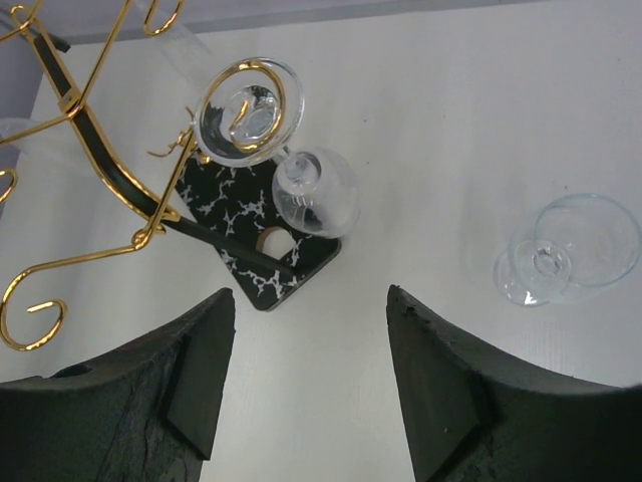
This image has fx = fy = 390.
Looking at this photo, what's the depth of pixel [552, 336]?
41.3 cm
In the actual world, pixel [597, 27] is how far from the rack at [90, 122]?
55.8 cm
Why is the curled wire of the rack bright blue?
It isn't blue; the wire is gold.
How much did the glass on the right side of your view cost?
I can't tell its price from the photo.
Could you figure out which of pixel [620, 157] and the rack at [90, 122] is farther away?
Pixel [620, 157]
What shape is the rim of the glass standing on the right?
Round.
